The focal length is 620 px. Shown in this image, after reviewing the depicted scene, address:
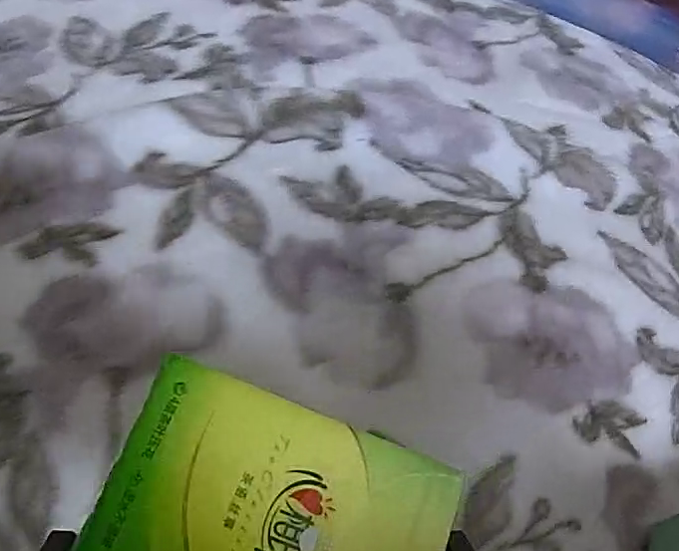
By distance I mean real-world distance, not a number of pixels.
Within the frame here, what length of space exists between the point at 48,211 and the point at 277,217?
0.293 ft

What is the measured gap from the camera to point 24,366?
0.183 meters

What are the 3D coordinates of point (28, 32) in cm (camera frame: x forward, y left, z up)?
(27.8, 15.7, 13.7)

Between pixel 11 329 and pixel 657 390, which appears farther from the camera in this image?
pixel 657 390

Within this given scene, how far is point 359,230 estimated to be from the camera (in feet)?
0.774

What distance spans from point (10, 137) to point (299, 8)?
16.8 cm

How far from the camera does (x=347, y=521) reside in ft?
0.334

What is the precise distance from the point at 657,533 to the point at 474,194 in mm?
153

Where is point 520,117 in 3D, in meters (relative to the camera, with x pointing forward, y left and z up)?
(0.296, -0.093, 0.082)

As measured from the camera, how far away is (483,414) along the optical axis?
0.204 meters

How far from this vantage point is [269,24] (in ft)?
0.994

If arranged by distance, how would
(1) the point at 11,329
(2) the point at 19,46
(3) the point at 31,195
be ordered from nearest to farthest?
(1) the point at 11,329 → (3) the point at 31,195 → (2) the point at 19,46

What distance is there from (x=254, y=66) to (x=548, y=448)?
0.691 feet

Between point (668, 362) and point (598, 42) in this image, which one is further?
point (598, 42)

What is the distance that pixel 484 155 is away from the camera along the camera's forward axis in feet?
0.872

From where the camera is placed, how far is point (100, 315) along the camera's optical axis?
0.198 metres

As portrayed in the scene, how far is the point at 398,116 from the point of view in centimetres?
26.1
